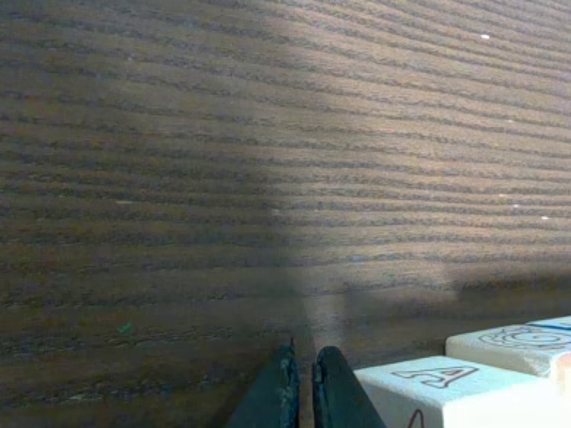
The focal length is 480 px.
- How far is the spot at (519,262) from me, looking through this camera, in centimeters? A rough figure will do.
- Approx. 14 cm.
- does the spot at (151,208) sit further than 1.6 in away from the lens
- Yes.
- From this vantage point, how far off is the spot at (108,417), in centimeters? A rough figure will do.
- Approx. 8 cm.
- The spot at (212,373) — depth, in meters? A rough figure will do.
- Approx. 0.09 m.
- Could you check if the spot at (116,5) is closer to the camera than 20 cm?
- Yes.
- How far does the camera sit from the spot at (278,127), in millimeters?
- Approx. 106 mm.
